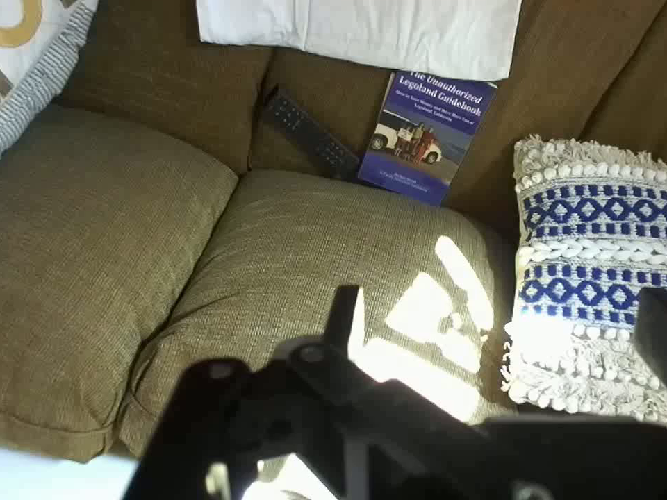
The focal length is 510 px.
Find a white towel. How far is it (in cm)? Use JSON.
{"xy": [438, 37], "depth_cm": 76.0}
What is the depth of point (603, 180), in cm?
78.1
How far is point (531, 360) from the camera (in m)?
0.687
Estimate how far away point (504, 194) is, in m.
0.894
